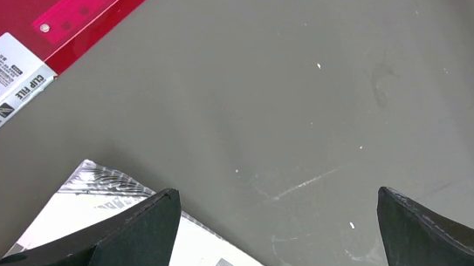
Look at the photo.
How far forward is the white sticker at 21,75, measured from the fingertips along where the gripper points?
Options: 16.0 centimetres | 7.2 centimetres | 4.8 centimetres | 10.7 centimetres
16.0 centimetres
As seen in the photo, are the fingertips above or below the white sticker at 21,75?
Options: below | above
below
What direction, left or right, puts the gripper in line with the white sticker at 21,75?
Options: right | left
left
